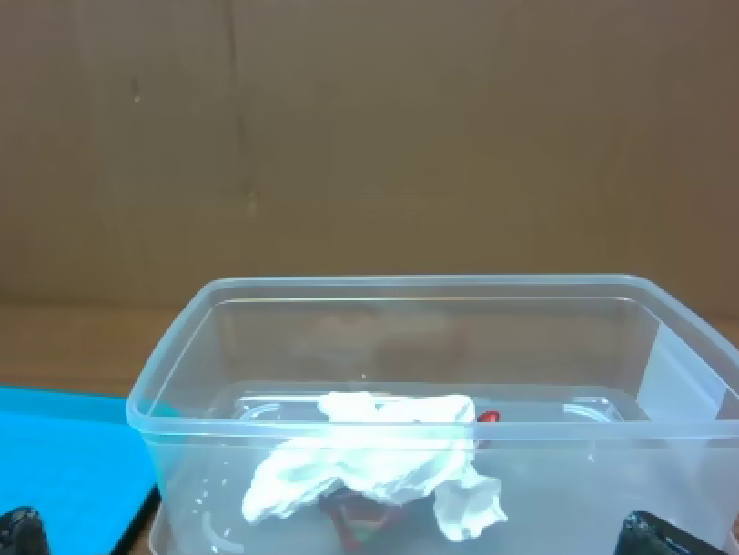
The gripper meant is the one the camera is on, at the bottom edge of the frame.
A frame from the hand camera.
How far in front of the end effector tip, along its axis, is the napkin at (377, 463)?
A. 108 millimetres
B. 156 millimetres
B
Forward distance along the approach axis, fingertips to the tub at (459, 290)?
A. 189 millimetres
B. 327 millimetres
B
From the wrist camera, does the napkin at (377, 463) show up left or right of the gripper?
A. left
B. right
B
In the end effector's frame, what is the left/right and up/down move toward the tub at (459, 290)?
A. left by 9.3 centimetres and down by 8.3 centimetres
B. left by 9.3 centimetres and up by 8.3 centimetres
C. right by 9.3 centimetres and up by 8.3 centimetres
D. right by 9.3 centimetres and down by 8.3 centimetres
D
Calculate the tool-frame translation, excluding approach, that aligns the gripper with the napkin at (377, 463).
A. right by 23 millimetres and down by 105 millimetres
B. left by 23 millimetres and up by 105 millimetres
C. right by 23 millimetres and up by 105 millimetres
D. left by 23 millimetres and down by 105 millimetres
A
